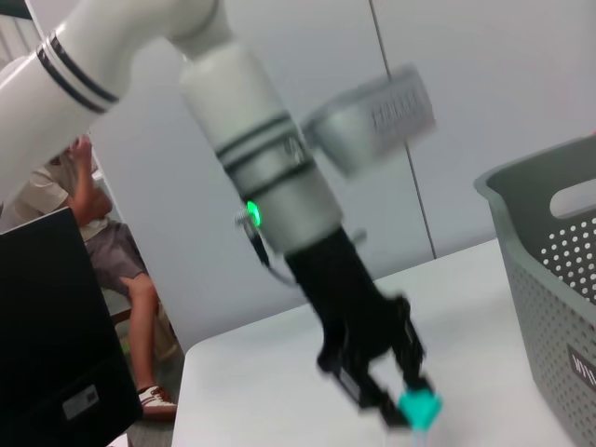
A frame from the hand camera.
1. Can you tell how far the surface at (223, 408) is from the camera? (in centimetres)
~62.7 centimetres.
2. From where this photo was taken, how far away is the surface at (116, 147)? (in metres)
~0.728 metres.
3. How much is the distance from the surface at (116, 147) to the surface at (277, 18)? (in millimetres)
~261 millimetres.
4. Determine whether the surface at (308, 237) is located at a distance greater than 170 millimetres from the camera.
Yes.
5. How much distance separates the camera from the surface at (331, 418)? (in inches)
~21.6 inches.
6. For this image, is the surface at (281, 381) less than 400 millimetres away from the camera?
No.
